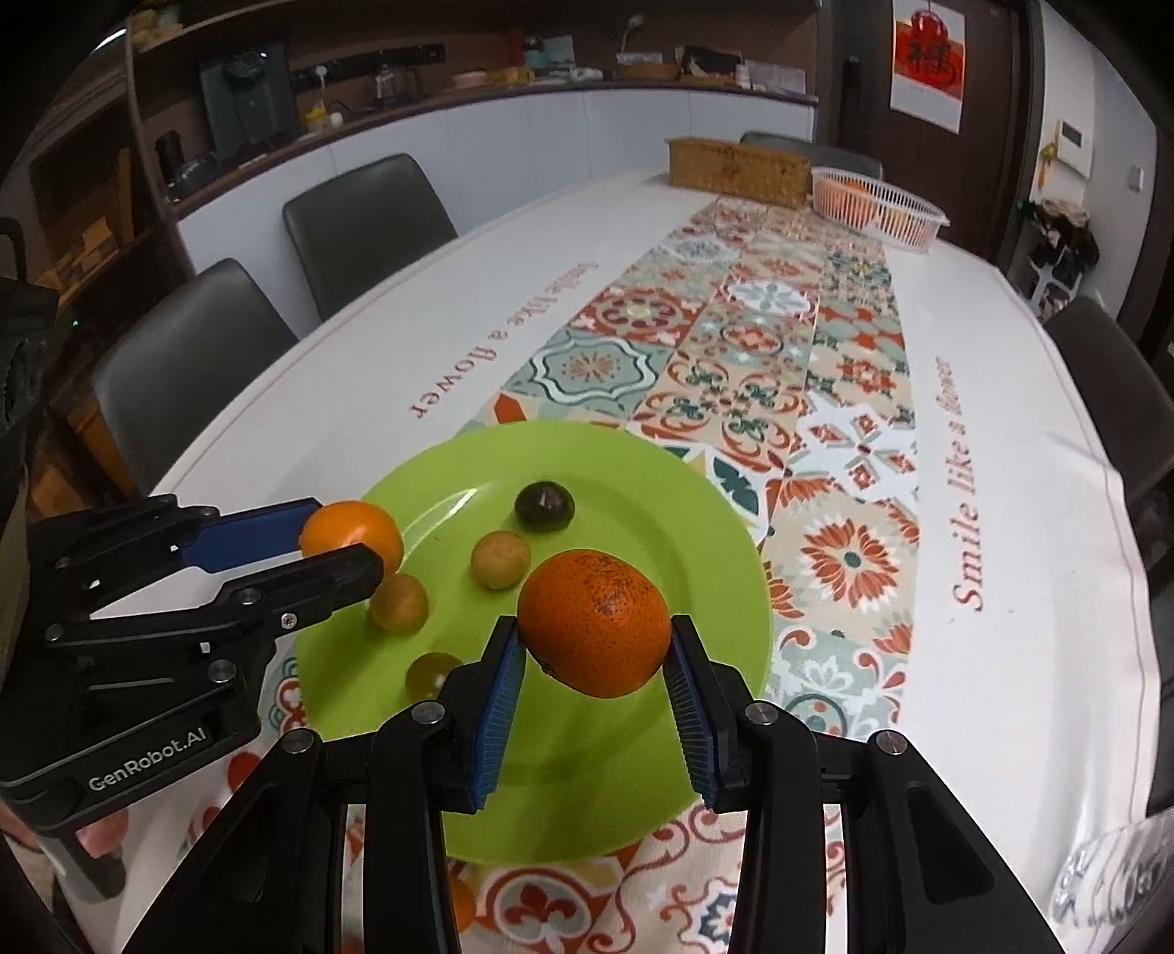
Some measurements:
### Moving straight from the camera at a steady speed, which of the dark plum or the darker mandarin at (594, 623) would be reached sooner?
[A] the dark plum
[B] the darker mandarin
B

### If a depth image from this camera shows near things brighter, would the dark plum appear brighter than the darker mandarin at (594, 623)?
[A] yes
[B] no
B

